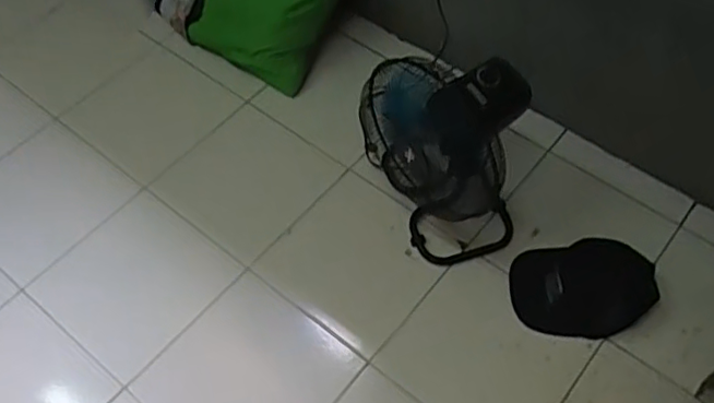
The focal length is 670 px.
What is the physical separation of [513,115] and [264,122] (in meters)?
0.627

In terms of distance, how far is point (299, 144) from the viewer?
1592 millimetres

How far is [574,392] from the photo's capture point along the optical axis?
114.6cm

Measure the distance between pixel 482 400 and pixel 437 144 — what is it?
482 millimetres

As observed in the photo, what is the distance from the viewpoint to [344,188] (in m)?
1.404

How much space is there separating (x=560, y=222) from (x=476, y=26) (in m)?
0.515

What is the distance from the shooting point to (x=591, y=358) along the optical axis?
46.53 inches

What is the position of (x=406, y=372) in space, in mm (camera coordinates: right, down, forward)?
(89, 306, 1187)

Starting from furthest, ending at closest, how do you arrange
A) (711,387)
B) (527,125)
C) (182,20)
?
1. (182,20)
2. (527,125)
3. (711,387)

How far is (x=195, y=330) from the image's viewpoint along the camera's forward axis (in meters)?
1.264

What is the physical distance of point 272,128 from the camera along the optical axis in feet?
5.266

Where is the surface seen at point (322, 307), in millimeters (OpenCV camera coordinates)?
(-66, 204, 1288)

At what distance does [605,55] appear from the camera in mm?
1621

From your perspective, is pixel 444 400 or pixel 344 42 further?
pixel 344 42

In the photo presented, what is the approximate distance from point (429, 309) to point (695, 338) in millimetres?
497

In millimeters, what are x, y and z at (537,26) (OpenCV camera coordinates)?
(428, -414, 1592)

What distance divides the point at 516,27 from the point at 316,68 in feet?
1.604

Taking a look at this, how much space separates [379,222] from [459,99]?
1.053 feet

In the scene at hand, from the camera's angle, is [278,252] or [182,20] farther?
[182,20]

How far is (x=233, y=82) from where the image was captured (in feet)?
5.597

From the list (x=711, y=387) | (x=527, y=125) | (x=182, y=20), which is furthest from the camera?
(x=182, y=20)

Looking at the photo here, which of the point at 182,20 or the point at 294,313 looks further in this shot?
the point at 182,20

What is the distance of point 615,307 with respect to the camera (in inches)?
47.51
